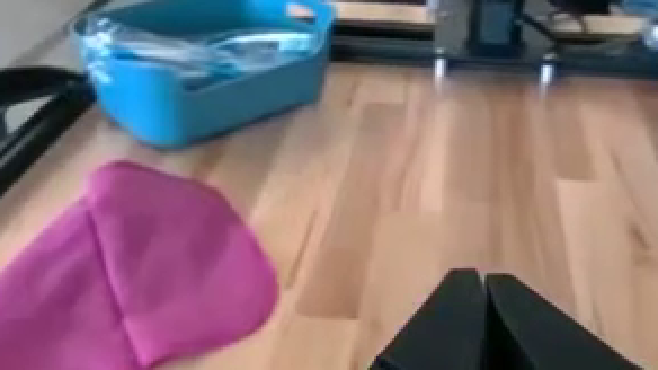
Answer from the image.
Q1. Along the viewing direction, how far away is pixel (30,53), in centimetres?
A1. Roughly 315.3 centimetres

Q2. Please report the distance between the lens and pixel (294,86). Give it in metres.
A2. Roughly 0.658 metres

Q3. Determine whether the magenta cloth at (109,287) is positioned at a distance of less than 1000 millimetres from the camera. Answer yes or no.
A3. Yes

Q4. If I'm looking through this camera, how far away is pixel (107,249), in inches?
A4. Roughly 18.8 inches

